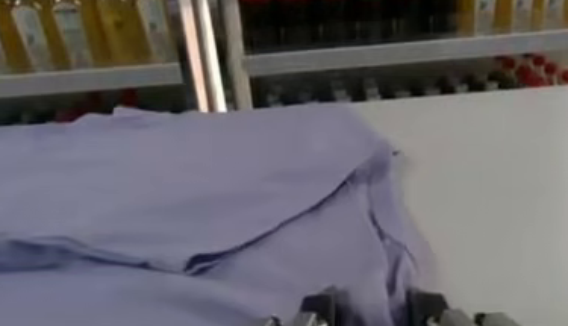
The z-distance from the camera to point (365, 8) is ninety centimetres.
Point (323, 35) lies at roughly ninety-four centimetres from the camera.
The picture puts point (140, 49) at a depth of ninety-six centimetres.
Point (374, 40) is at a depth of ninety-two centimetres.
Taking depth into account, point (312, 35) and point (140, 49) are thirty-one centimetres apart.
